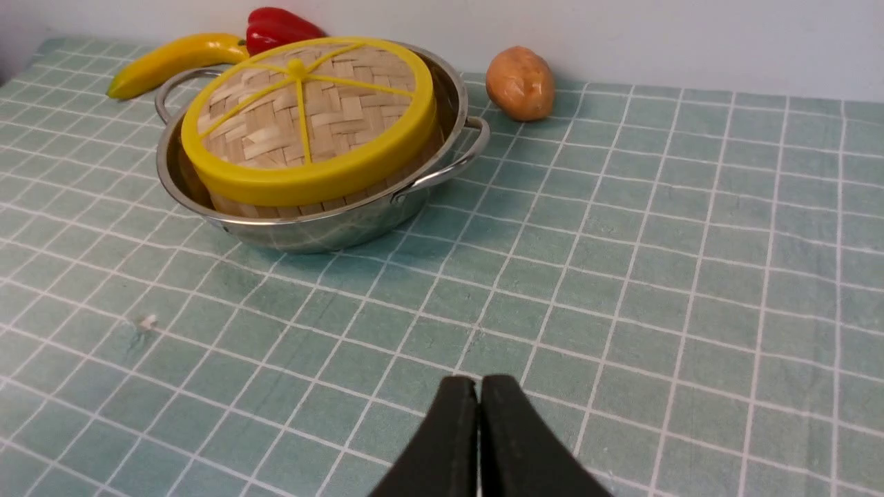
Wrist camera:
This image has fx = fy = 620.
- Camera-to-red pepper at (277, 28) range? Report lengths in cm. Tell me briefly.
- 73.1 centimeters from the camera.
- Camera-to-potato at (520, 83) range? Report lengths in cm. Tell me briefly.
- 60.7 centimeters from the camera.
- What's the actual width across the potato at (520, 83)? Report lengths in cm. Tell me briefly.
- 6.9 centimeters wide.
